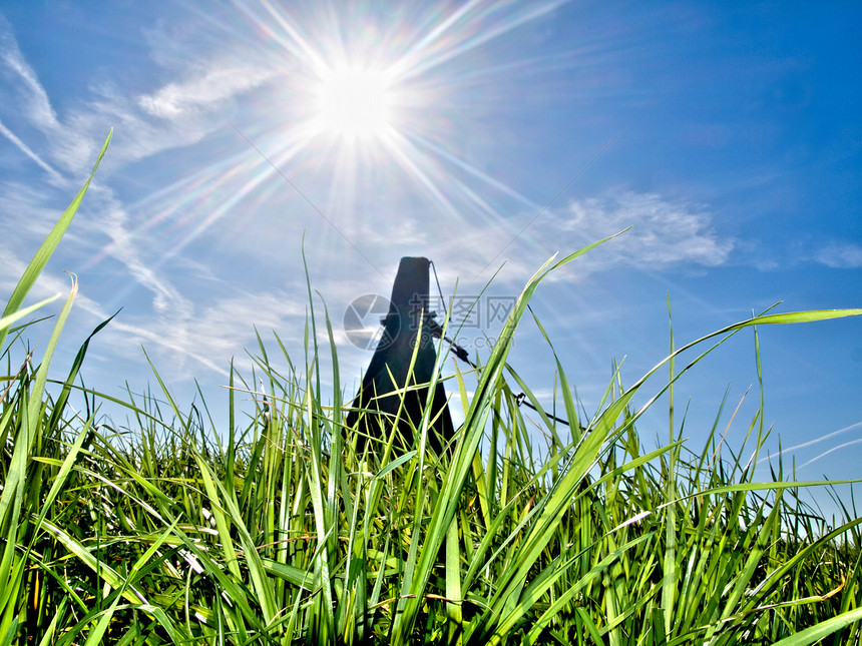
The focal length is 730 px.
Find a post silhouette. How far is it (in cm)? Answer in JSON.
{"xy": [399, 374], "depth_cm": 380.0}
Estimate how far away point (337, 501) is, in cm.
123.4
